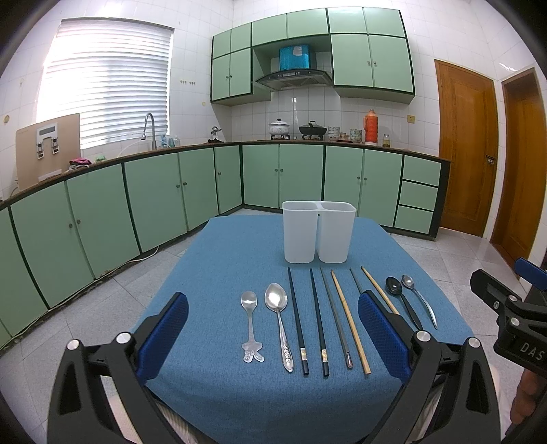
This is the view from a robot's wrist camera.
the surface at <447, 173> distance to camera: 128.5 centimeters
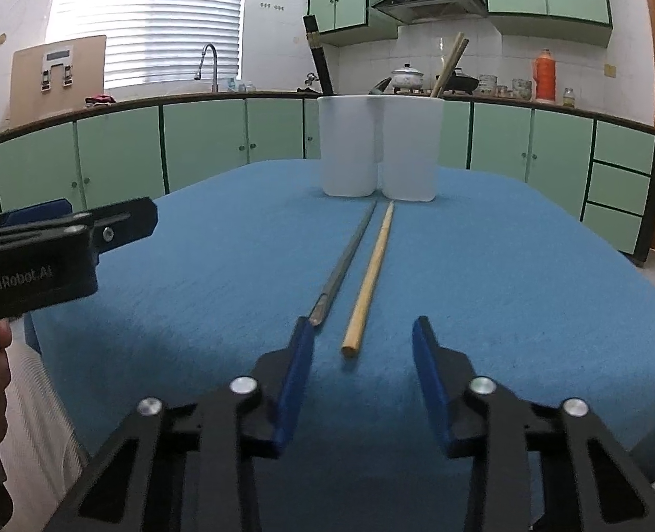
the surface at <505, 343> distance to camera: 13.5 centimeters
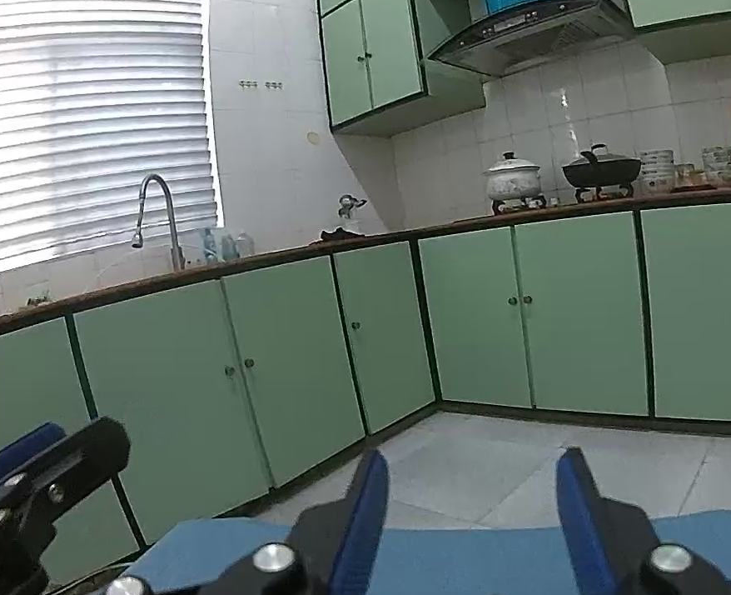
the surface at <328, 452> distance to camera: 172.6 centimeters
